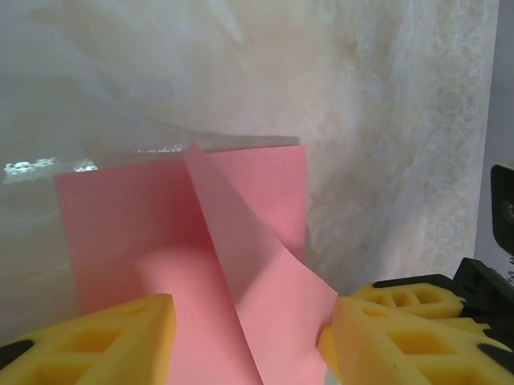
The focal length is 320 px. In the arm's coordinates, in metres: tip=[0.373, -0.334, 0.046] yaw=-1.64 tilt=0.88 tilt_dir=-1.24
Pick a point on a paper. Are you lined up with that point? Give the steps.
Paper: pixel (143, 238)
Going straight down, the gripper lands at: (198, 284)
Gap right in the picture ≈ -0.019 m
Gap up in the picture ≈ 0.021 m
Picture right, in the arm's axes = (cos(yaw), sin(yaw)) = (cos(-1.64), sin(-1.64)) = (-0.069, -0.998)
Picture up, in the arm's axes = (-sin(yaw), cos(yaw)) = (0.998, -0.069)
Move = gap right · picture right + gap up · picture up = -0.019 · (-0.069, -0.998) + 0.021 · (0.998, -0.069) = (0.022, 0.018) m
New position = tip + move = (0.373, -0.334) + (0.022, 0.018) = (0.395, -0.316) m
Length of the move = √(0.022² + 0.018²) = 0.028 m
Lined up (within 0.02 m)? 0.028 ≥ 0.02, so no
